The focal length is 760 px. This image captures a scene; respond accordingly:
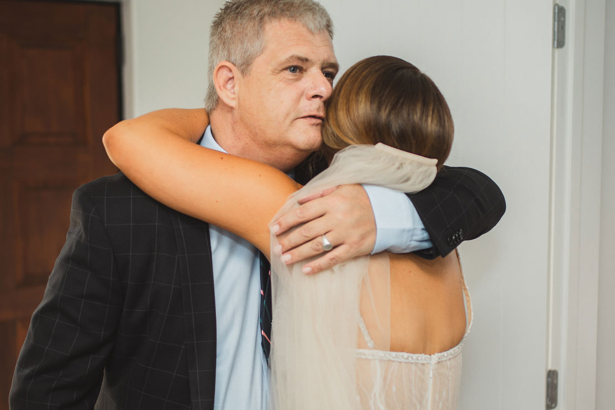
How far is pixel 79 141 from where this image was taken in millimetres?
3319

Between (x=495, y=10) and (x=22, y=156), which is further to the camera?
(x=22, y=156)

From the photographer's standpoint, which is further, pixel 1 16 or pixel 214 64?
pixel 1 16

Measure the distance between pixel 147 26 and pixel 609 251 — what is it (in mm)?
2145

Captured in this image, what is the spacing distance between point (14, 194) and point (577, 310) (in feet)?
7.44

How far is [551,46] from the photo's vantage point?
2048 millimetres

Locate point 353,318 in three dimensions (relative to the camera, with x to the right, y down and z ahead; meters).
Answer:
(0.07, 0.18, 1.17)

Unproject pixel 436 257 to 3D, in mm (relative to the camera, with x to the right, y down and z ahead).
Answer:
(220, 90, 1290)

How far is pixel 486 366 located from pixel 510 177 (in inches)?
21.4

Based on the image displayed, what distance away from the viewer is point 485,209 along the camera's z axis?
134cm

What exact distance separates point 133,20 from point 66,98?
0.44 m

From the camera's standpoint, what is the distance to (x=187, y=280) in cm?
126

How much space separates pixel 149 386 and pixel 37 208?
7.13 ft

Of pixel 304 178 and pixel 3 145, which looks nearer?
pixel 304 178

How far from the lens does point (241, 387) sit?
130 cm

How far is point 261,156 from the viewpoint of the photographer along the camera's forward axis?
4.60 feet

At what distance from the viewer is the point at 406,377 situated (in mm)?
1221

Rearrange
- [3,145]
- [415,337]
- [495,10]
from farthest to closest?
[3,145]
[495,10]
[415,337]

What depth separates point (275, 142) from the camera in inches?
53.1

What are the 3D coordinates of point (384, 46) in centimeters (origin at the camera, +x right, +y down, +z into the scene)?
(22, -45, 220)

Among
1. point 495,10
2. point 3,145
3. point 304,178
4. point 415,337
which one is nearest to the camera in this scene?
point 415,337

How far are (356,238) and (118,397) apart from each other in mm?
518

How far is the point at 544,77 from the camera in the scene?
80.8 inches
